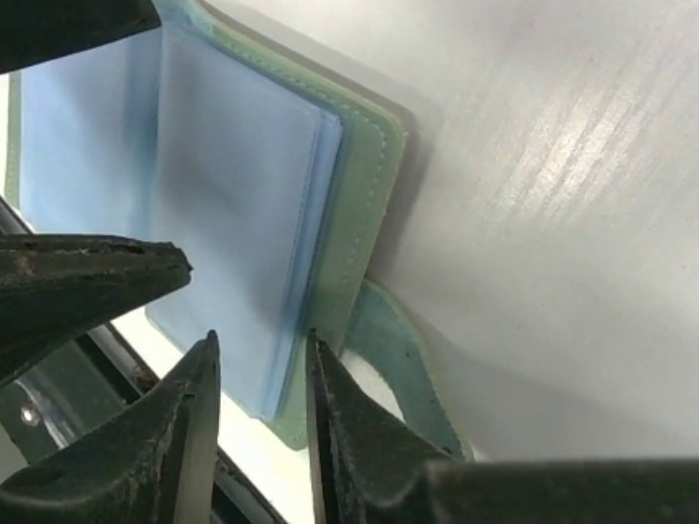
- pixel <691, 317> camera distance: 11.1 centimeters
- pixel <518, 249> range from camera: 12.7 centimeters
- pixel <148, 271> to pixel <401, 463> depth separation: 4.3 centimeters
- Euclidean pixel <313, 120>–pixel <240, 307>: 5.7 centimeters
